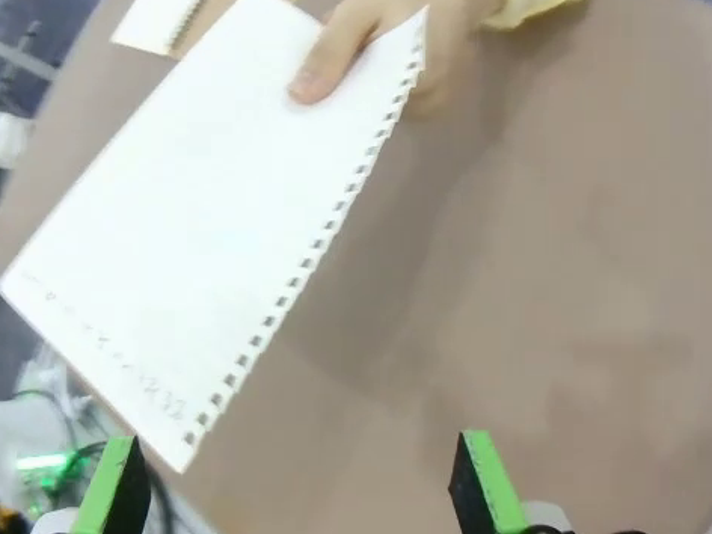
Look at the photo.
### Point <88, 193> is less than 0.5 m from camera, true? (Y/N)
Y

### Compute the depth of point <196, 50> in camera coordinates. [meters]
0.258

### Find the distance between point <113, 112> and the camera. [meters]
0.609

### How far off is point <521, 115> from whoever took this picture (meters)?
0.395

